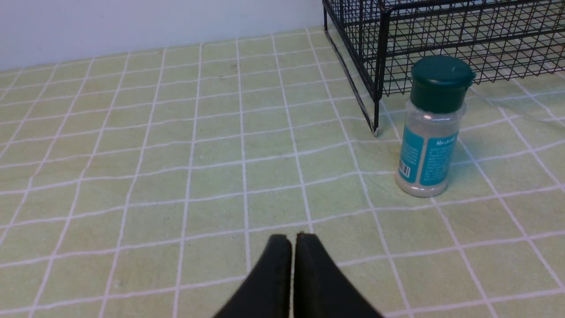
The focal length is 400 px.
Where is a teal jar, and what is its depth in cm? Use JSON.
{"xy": [442, 74], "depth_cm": 24.8}
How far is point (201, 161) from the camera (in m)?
0.362
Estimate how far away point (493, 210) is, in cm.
29.2
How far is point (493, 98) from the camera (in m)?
0.395
